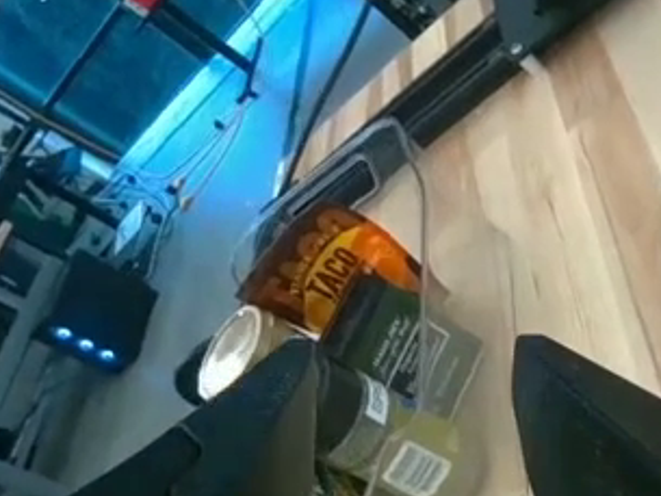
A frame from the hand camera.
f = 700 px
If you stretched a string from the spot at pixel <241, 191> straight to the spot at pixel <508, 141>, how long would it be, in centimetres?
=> Approx. 337 cm
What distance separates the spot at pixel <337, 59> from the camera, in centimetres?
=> Approx. 365 cm
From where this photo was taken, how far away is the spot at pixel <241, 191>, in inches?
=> Approx. 150 in
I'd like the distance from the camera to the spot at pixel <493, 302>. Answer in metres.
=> Approx. 0.42 m
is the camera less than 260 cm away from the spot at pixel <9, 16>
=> No
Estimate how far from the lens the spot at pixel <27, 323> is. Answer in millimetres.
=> Approx. 3659 mm
